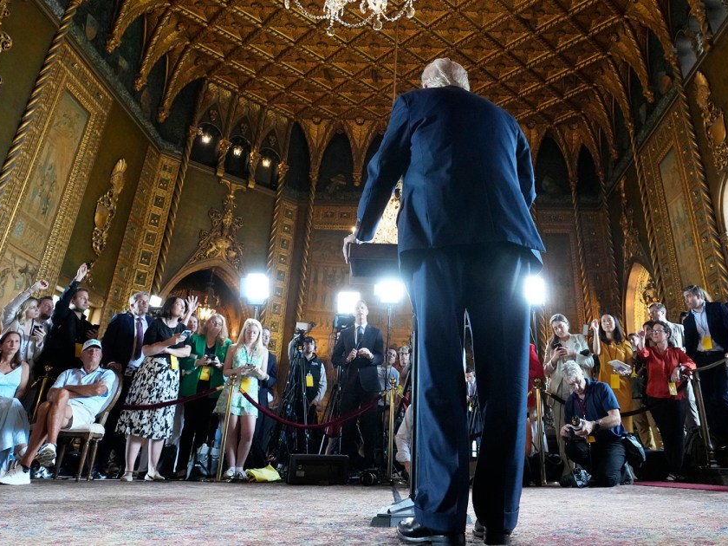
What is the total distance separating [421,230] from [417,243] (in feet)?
0.14

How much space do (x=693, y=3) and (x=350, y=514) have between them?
400 inches

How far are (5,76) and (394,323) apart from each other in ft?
29.6

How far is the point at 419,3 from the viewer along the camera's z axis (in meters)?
10.9

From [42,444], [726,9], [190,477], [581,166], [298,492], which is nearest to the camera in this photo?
[298,492]

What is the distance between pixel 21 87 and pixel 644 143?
11894mm

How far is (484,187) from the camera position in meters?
1.45

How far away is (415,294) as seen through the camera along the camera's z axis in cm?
148

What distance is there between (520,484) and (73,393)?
414cm

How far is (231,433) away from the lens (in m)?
4.97

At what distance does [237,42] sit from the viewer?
12.3 meters

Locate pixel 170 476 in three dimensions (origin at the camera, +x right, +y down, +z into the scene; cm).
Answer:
(-186, 198, 518)

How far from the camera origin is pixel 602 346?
7.29 meters

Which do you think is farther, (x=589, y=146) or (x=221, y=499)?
(x=589, y=146)

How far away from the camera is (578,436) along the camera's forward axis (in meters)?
4.48

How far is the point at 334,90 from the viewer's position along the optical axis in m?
13.6

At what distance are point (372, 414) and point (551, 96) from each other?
11.0m

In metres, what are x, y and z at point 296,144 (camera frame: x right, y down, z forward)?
(-1.90, -3.75, 15.14)

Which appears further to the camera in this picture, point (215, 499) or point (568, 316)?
point (568, 316)

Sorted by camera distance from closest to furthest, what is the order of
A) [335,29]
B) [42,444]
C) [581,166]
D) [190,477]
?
1. [42,444]
2. [190,477]
3. [335,29]
4. [581,166]

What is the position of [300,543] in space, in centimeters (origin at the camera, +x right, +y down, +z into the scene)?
(-15, 64, 124)

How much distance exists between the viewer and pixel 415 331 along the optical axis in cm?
160
